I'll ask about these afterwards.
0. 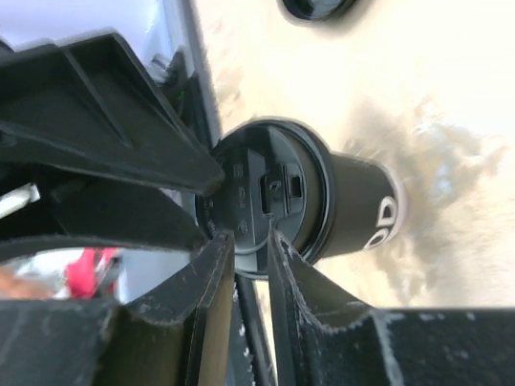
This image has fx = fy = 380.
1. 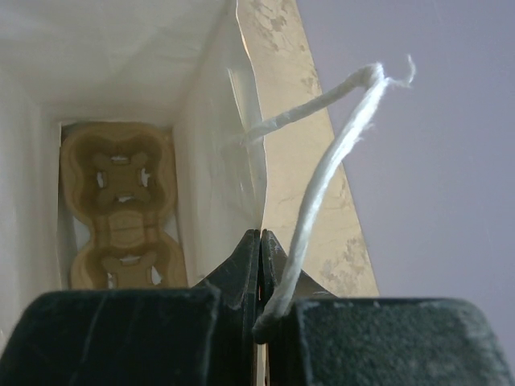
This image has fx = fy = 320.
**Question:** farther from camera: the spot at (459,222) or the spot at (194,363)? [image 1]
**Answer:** Probably the spot at (459,222).

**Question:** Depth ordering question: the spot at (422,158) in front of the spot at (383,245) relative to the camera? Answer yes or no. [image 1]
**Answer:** Yes.

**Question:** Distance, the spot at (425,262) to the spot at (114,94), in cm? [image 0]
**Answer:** Looks like 20.7 centimetres.

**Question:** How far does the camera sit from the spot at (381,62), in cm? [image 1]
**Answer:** It's roughly 56.9 centimetres from the lens.

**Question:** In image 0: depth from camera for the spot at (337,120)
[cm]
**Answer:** Looks like 31.5 centimetres.

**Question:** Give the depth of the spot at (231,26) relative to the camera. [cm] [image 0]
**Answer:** Somewhere near 48.5 centimetres.

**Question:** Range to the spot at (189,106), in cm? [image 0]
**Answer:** I'd say 56.3 centimetres.

